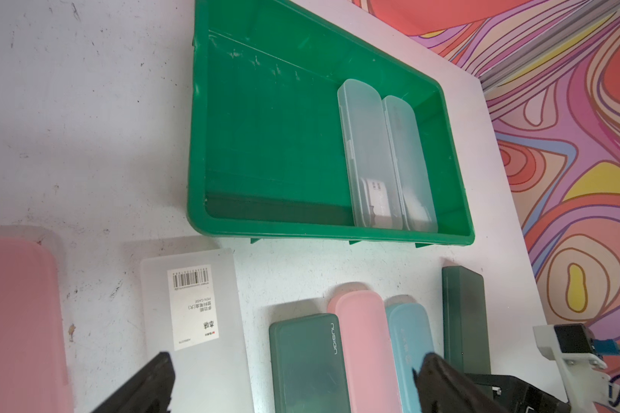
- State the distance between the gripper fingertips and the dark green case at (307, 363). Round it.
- 16 centimetres
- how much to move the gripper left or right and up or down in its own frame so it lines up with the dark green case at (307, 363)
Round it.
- 1 centimetre right and 13 centimetres down
